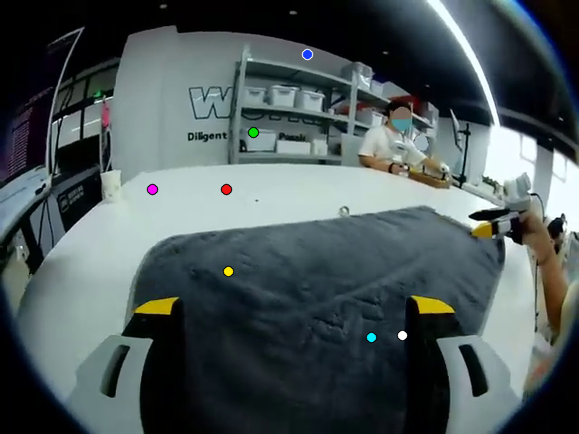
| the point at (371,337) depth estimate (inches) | 5.2 |
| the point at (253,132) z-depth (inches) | 82.2 |
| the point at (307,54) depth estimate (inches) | 86.3 |
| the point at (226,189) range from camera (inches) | 20.0 |
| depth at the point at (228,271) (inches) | 7.9 |
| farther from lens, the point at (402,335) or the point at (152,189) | point at (152,189) |
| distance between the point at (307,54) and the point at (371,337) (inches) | 132.3 |
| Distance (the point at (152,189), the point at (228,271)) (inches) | 18.9 |
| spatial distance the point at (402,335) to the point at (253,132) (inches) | 91.4 |
